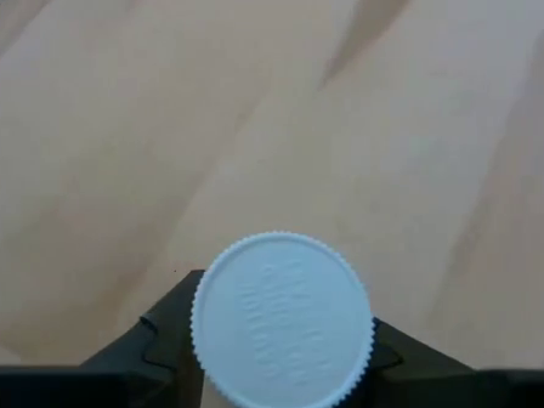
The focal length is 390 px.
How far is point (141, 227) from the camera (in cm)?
12.7
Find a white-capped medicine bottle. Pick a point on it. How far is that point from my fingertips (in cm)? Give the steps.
Where the fingertips would meet: pixel (254, 290), depth ≈ 11.0 cm
White-capped medicine bottle: pixel (279, 322), depth ≈ 6.0 cm
Forward = object depth - fingertip depth = 6.0 - 11.0 = -5.0 cm
Right of the fingertips ≈ -0.1 cm
Down from the fingertips ≈ -0.4 cm
Total distance = √(forward² + right² + down²) = √((-5.0)² + (-0.1)² + (-0.4)²) = 5.0 cm
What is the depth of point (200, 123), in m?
0.137
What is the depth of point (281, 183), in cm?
13.9
